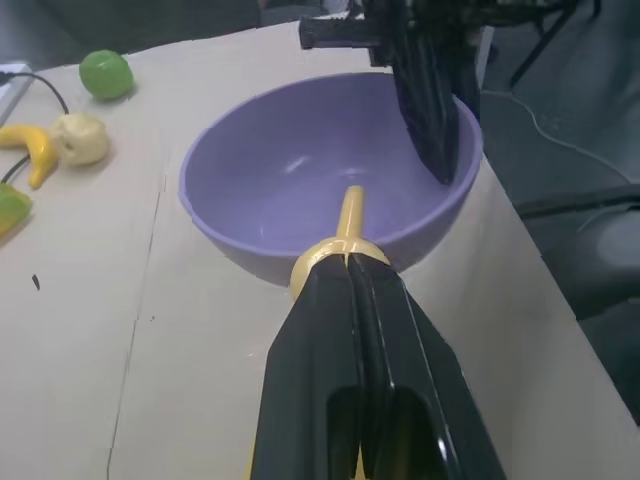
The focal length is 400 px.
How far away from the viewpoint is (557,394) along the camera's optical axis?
26.4 centimetres

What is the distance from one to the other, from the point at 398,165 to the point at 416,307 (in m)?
0.148

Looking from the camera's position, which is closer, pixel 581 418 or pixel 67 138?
pixel 581 418

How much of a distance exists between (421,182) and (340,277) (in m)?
0.131

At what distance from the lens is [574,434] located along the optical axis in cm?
24.9

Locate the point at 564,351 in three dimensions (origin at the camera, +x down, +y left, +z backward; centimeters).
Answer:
(8.0, -17.6, -28.0)

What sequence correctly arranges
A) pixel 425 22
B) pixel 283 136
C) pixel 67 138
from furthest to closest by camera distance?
pixel 67 138 → pixel 283 136 → pixel 425 22

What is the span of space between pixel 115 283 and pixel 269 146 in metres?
0.258

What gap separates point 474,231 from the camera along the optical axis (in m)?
0.356

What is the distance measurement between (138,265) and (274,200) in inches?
9.58

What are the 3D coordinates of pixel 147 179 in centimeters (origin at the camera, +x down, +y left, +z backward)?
(-7.5, 21.2, -48.3)

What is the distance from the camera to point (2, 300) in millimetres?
398

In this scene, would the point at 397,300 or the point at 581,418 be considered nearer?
the point at 397,300

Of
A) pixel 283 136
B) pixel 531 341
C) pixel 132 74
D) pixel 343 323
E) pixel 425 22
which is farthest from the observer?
pixel 132 74

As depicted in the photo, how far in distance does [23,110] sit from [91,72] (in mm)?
173

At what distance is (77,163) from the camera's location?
0.495m

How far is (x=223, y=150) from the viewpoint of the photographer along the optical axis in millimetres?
212

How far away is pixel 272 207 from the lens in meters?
0.218

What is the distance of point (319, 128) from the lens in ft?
0.741

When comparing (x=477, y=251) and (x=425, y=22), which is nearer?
(x=425, y=22)

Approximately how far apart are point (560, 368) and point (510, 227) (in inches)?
5.08

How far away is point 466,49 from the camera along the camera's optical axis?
0.190 meters

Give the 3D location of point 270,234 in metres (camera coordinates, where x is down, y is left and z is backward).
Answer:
(-0.003, 0.026, -0.208)
